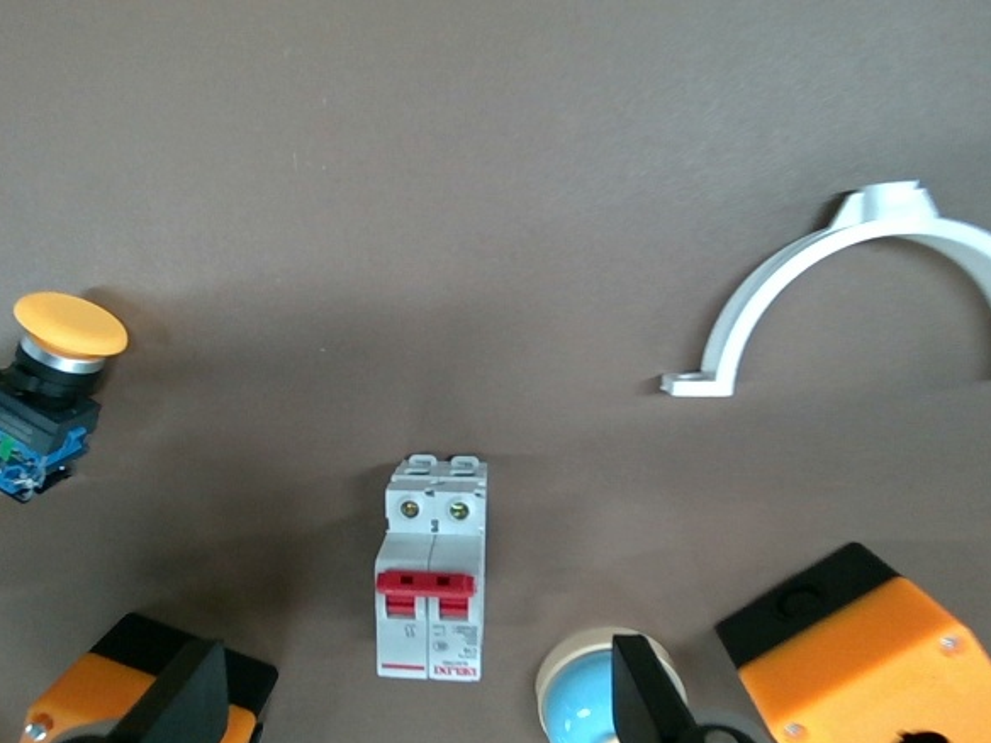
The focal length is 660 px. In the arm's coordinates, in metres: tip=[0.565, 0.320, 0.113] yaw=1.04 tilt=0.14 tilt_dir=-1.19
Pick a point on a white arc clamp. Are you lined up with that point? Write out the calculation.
White arc clamp: pixel (883, 211)
Spot straight below the gripper: (444, 544)
Error right in the picture ≈ 0.153 m
Error up in the picture ≈ 0.109 m
Picture right, in the arm's axes = (cos(yaw), sin(yaw)) = (cos(1.04), sin(1.04)) = (0.506, 0.862)
Picture up, in the arm's axes = (-sin(yaw), cos(yaw)) = (-0.862, 0.506)
Move = error right * picture right + error up * picture up = 0.153 * (0.506, 0.862) + 0.109 * (-0.862, 0.506) = (-0.017, 0.187) m
New position = tip + move = (0.565, 0.320) + (-0.017, 0.187) = (0.548, 0.507) m
Length of the move = sqrt((-0.017)^2 + 0.187^2) = 0.188 m
Lined up (within 0.02 m)? 0.188 >= 0.02, so no
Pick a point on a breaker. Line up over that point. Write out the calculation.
Breaker: pixel (430, 564)
Spot straight below the gripper: (444, 544)
Error right in the picture ≈ -0.004 m
Error up in the picture ≈ -0.003 m
Picture right, in the arm's axes = (cos(yaw), sin(yaw)) = (cos(1.04), sin(1.04)) = (0.506, 0.862)
Picture up, in the arm's axes = (-sin(yaw), cos(yaw)) = (-0.862, 0.506)
Move = error right * picture right + error up * picture up = -0.004 * (0.506, 0.862) + (-0.003) * (-0.862, 0.506) = (0.001, -0.005) m
New position = tip + move = (0.565, 0.320) + (0.001, -0.005) = (0.566, 0.315) m
Length of the move = sqrt(0.001^2 + (-0.005)^2) = 0.005 m
Already lined up (within 0.02 m)? 0.005 < 0.02, so yes
